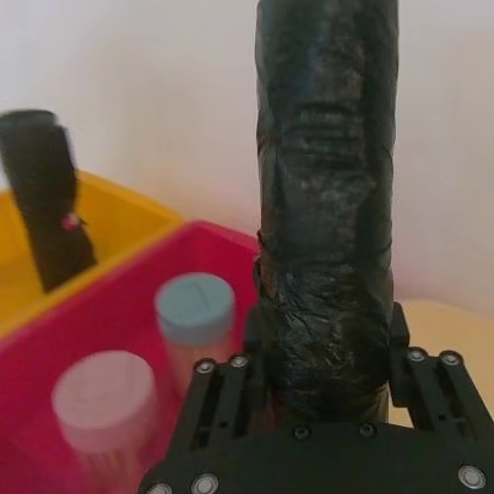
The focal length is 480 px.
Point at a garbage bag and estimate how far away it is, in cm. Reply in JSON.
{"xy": [327, 30], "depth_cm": 11.7}
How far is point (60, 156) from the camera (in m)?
0.355
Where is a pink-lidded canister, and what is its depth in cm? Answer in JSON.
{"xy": [103, 400], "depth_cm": 25.2}
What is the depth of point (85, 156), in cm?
62.5
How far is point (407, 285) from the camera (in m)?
0.396
